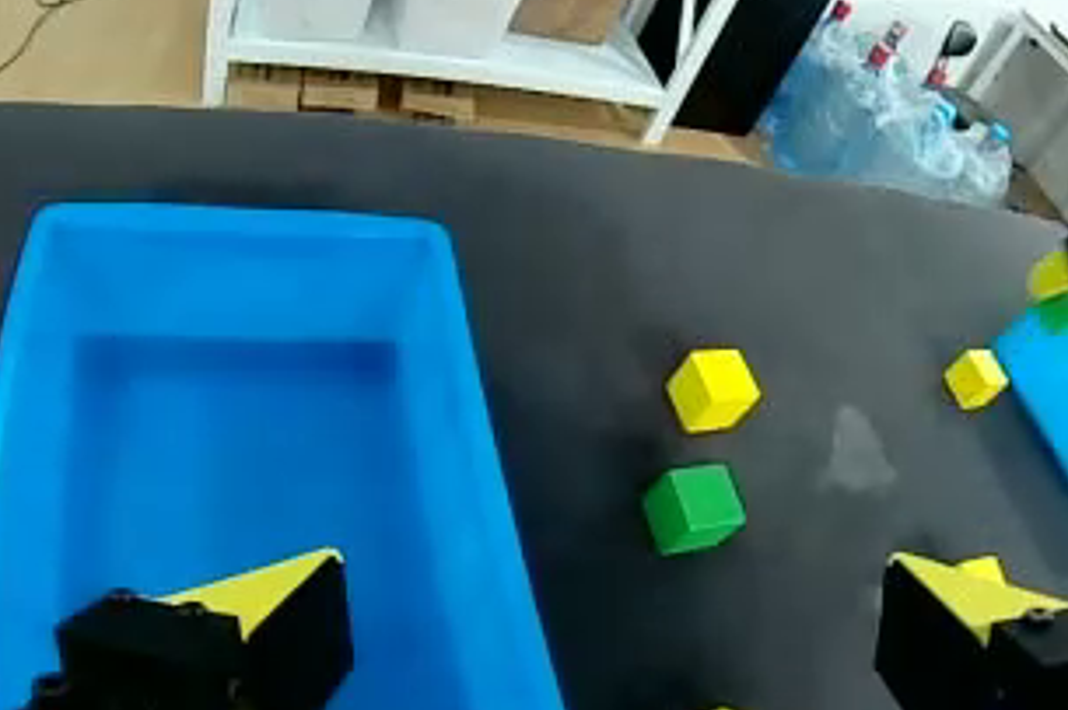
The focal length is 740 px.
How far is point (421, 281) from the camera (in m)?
0.293
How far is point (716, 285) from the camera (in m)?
0.457
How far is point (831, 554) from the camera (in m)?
0.351
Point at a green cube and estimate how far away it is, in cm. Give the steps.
Position in the image: (691, 505)
Edge pixels: (648, 523), (738, 493)
Size in pixels = √((738 - 648)² + (523 - 493)²) = 95 px
True size ≈ 4.1 cm
Depth = focal length · true size / size in pixels = 740 · 4.1 / 95 = 31.9 cm
